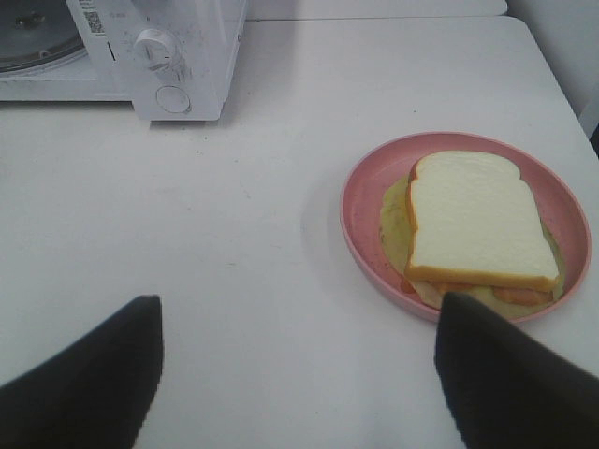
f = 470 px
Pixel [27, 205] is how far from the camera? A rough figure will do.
~0.48 meters.
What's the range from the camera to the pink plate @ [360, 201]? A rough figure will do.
~0.45 meters.
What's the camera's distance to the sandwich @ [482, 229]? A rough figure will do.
~0.38 meters.
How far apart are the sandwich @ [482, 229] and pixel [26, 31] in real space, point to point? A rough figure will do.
~0.59 meters.
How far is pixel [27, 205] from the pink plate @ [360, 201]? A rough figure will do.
~0.33 meters.
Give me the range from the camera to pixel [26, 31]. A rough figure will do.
~0.59 meters.
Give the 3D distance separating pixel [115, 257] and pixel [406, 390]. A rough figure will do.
~0.28 meters.
